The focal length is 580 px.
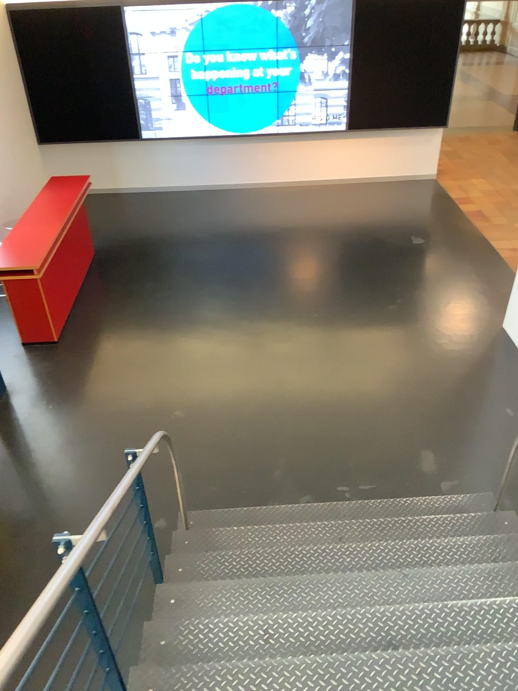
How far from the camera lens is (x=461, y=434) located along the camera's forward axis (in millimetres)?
4645

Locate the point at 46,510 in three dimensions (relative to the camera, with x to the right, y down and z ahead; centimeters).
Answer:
(-152, 123, 413)

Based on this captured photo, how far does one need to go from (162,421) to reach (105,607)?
8.28 ft

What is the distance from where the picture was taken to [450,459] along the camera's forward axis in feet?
14.5

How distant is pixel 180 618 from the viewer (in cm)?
262

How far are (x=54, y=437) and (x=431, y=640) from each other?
133 inches

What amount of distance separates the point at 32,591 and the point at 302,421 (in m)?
2.35

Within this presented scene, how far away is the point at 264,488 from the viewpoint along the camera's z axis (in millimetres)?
4234

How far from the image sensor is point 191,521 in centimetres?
381

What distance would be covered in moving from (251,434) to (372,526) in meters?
1.44

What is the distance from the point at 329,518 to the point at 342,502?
0.96ft

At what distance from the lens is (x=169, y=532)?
3.63 metres

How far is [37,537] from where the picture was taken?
12.8ft

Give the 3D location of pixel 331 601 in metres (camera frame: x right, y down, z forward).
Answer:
(0.35, 1.24, 2.71)

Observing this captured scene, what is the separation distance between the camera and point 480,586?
279 centimetres

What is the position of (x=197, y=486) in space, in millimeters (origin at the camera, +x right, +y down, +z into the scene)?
(-451, 1094, 4266)

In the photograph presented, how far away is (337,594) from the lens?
2.79 meters
